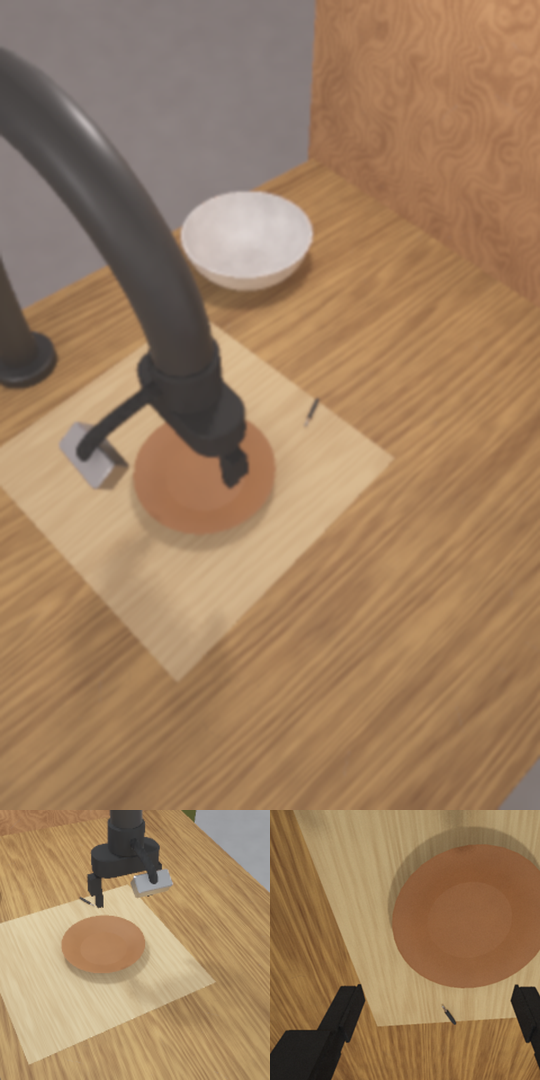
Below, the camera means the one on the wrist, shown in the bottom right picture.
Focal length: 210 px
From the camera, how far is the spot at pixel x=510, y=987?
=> 0.284 m
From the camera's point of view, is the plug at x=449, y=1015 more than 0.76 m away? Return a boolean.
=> false
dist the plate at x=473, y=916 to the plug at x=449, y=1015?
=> 0.168 m
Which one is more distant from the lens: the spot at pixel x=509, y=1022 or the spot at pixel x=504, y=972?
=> the spot at pixel x=509, y=1022
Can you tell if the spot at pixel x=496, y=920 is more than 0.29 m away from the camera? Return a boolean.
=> false
